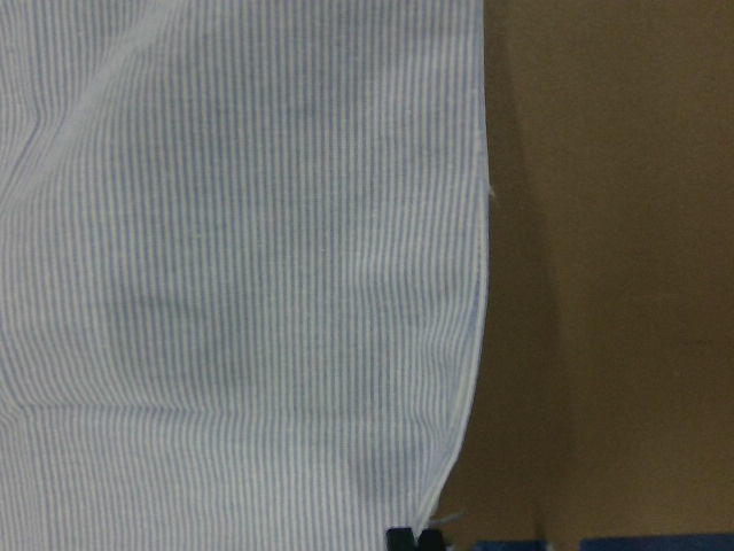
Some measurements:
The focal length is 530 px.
Question: Report the point-to-point distance between the spot at <543, 279> and the spot at <410, 251>. Answer in cm. Return JSON.
Answer: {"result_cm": 4.2}

Question: Is distance camera to the spot at <111, 373> smaller than 10cm? Return JSON.
Answer: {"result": false}

Question: At what distance from the camera does the spot at <543, 279> appear, in cm? Return JSON.
Answer: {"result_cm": 16.2}

Question: What's the range from the camera to the spot at <287, 419>, in cm? Return JSON.
Answer: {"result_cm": 16.9}

Question: Is the spot at <410, 251> in excess of 7cm from the lens? Return JSON.
Answer: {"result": true}

